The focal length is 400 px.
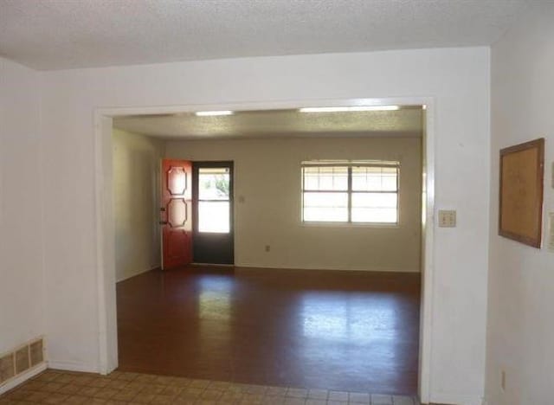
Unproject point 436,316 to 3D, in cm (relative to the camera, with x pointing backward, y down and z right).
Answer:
(-263, 74, 104)

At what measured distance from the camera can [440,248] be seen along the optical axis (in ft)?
8.61

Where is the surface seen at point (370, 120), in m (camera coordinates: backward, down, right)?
(-5.35, -1.09, 1.24)

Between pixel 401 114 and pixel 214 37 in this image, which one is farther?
pixel 401 114

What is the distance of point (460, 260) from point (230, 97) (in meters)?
1.88

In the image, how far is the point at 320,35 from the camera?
233 centimetres

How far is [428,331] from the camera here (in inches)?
104

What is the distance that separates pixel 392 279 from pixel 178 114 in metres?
4.83

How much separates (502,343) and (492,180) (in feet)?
3.15

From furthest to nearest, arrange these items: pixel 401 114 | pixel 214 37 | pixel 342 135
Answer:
pixel 342 135
pixel 401 114
pixel 214 37

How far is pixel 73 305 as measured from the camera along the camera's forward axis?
10.3 ft

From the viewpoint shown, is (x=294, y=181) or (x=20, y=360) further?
(x=294, y=181)

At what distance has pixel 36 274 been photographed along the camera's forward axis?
122 inches

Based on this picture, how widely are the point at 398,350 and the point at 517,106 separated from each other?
2.43 metres

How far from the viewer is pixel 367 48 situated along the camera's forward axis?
2549 millimetres

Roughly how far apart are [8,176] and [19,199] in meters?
0.19

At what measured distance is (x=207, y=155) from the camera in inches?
301

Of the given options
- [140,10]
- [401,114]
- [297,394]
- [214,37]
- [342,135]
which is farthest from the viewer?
[342,135]

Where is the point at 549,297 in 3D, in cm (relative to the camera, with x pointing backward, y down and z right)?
(-168, 40, 114)

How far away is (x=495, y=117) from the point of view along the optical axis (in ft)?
7.95

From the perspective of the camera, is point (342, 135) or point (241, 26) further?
point (342, 135)

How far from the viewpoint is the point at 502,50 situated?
2.30m

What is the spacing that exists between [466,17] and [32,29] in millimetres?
2373
